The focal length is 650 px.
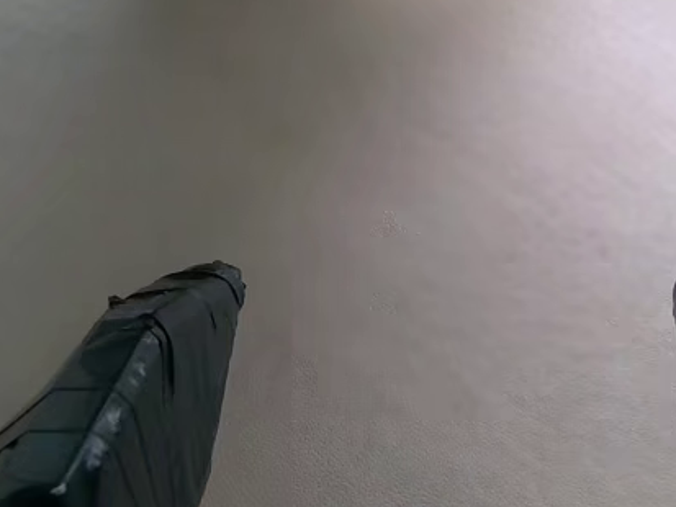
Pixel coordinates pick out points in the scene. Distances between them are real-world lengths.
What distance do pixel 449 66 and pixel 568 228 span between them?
0.061m

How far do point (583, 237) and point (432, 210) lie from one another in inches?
1.66

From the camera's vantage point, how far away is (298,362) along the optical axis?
134mm

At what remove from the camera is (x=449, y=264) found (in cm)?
15.5

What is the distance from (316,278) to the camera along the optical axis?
14.5 cm

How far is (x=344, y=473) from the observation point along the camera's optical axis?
12.5cm

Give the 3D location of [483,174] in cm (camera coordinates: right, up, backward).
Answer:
(3.9, 2.1, -17.3)

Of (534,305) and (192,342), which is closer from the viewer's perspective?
(192,342)

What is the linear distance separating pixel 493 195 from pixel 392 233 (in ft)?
0.109

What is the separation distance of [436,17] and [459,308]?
0.101 m

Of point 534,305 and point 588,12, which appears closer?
point 534,305

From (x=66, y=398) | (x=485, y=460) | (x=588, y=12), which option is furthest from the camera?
(x=588, y=12)

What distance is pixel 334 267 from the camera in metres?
0.148

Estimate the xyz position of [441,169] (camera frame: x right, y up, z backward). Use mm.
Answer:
(27, 22, -170)

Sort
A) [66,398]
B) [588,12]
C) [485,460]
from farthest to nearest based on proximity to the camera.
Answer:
1. [588,12]
2. [485,460]
3. [66,398]

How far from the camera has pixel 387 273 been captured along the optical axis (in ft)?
0.491

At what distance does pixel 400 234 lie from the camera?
0.514ft

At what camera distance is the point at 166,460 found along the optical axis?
0.072 meters

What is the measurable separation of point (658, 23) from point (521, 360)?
15.4 centimetres

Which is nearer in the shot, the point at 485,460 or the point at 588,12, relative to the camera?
the point at 485,460

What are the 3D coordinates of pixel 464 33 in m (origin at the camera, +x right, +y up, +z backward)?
(0.039, 0.069, -0.200)

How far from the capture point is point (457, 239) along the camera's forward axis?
6.29 inches
